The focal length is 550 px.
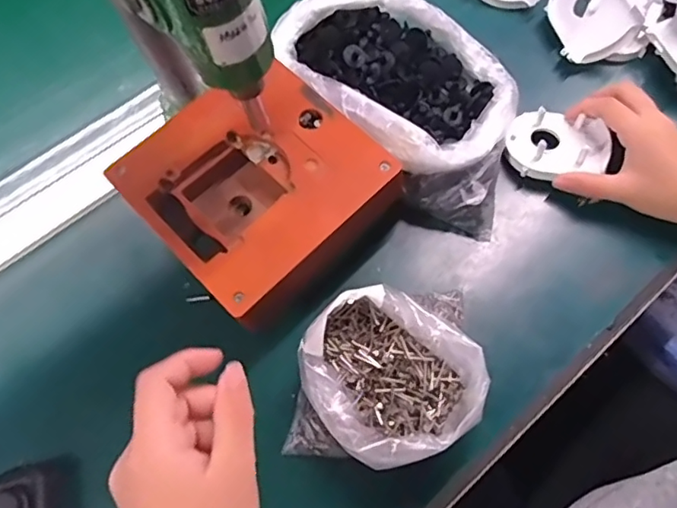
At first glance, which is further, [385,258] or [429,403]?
[385,258]

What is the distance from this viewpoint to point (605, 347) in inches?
15.22

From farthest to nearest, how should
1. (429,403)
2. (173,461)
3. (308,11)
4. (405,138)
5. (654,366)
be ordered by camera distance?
(654,366) → (308,11) → (405,138) → (429,403) → (173,461)

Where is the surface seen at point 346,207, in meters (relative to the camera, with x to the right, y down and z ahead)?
(0.006, -0.032, 0.374)

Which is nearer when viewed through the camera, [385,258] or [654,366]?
[385,258]

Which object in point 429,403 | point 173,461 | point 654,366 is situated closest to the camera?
point 173,461

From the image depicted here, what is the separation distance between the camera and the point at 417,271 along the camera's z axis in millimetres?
422

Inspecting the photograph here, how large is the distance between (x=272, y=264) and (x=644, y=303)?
27.2 centimetres

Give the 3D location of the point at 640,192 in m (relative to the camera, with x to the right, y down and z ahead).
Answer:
(0.225, -0.046, 0.389)

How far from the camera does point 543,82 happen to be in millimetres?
488

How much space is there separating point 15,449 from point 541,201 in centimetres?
42.2

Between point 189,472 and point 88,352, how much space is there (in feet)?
0.660

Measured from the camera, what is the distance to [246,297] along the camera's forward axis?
0.356 m

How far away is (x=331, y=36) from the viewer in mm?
458

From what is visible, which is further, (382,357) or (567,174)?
(567,174)

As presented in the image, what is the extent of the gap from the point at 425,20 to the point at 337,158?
0.590ft

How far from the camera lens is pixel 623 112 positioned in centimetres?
39.5

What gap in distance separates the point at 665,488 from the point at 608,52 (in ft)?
1.142

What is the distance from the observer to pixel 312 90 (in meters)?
0.406

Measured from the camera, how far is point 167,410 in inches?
10.94

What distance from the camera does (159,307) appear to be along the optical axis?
0.433 m

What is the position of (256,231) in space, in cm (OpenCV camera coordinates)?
(-5.2, -1.6, 37.1)

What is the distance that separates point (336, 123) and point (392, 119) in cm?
4.2
